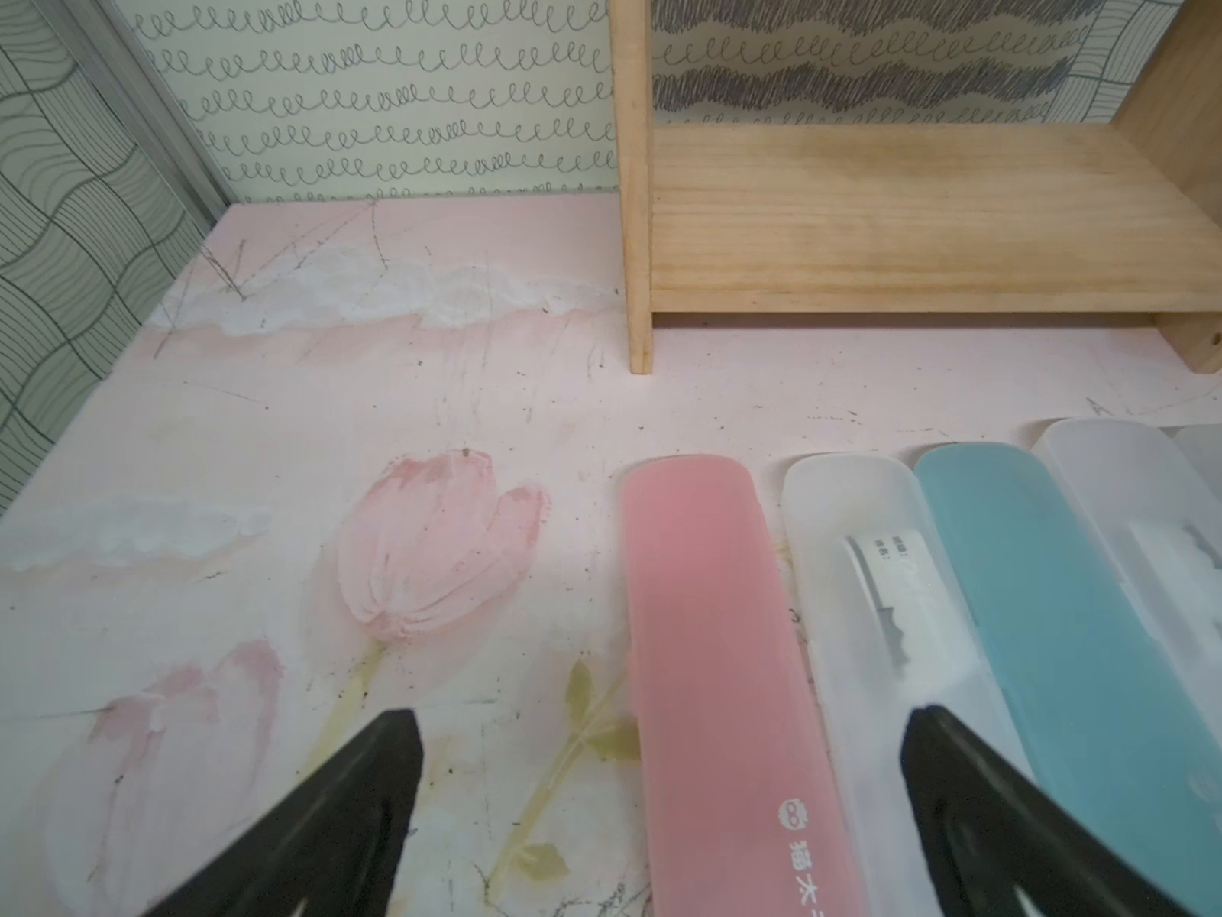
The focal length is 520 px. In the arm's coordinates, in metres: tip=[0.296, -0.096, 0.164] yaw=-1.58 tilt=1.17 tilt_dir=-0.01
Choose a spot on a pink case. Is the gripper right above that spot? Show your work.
Pink case: pixel (700, 635)
Spot straight below the gripper: (668, 827)
Gap right in the image ~ 0.016 m
Gap up in the image ~ 0.071 m
Image right, in the arm's axes = (cos(yaw), sin(yaw)) = (cos(-1.58), sin(-1.58)) = (-0.009, -1.000)
Image up, in the arm's axes = (-sin(yaw), cos(yaw)) = (1.000, -0.009)
Move = gap right * image right + gap up * image up = 0.016 * (-0.009, -1.000) + 0.071 * (1.000, -0.009) = (0.071, -0.017) m
Goal = tip + move = (0.296, -0.096) + (0.071, -0.017) = (0.367, -0.113) m
Length of the move = sqrt(0.071**2 + (-0.017)**2) = 0.073 m
Lined up (within 0.02 m)? 0.073 >= 0.02, so no
